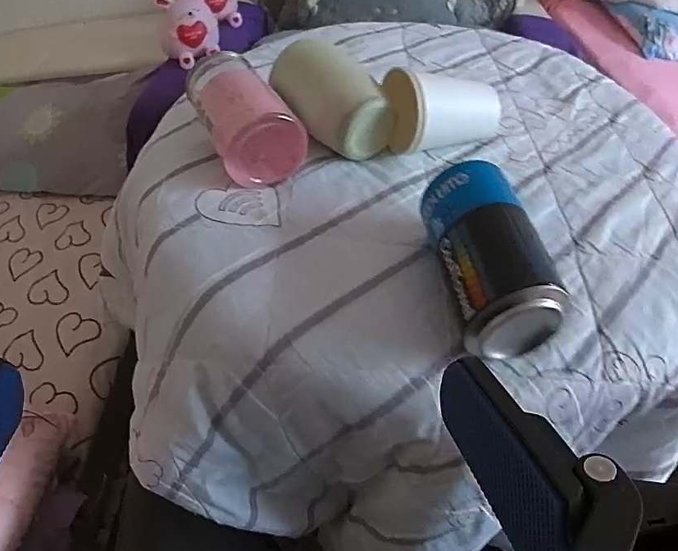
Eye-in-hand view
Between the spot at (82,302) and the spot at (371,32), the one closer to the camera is the spot at (371,32).
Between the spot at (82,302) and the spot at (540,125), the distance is 80.2 cm.
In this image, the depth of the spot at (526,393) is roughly 28.0 cm.
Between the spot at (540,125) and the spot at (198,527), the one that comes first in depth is the spot at (198,527).
